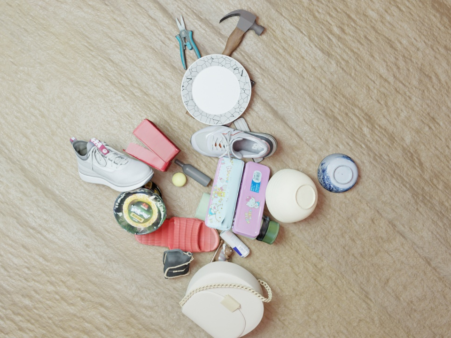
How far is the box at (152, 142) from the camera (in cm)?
115.3
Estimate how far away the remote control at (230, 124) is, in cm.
120.3
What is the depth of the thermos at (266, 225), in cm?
119.7
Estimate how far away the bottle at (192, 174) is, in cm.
121.6
